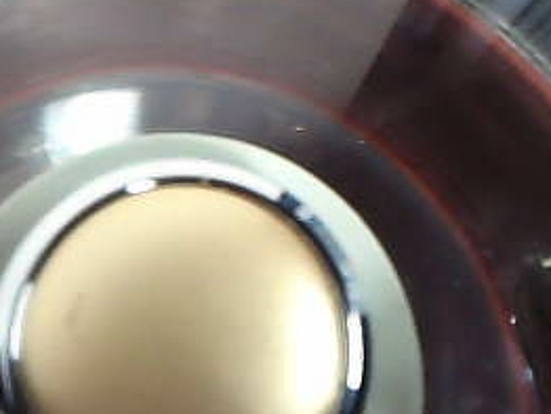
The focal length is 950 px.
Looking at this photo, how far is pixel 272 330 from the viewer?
0.117 meters

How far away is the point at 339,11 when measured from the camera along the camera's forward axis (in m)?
0.200

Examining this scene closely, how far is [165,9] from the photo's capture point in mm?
199

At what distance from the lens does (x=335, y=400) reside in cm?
11.7

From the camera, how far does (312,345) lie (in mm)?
117

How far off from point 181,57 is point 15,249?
9.0 cm

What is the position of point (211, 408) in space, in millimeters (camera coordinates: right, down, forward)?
(-7, 23, 114)

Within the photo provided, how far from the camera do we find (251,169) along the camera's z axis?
12.4 cm

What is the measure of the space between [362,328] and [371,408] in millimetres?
11

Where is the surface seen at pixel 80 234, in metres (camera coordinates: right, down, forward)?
(-0.024, 0.003, 0.117)

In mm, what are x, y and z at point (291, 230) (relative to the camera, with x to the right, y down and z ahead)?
(2, 3, 120)

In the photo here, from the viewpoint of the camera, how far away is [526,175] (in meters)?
0.199

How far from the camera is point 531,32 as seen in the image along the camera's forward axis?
196 mm

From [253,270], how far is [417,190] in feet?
0.310

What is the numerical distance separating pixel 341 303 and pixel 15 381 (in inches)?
1.56

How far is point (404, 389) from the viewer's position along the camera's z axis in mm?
133
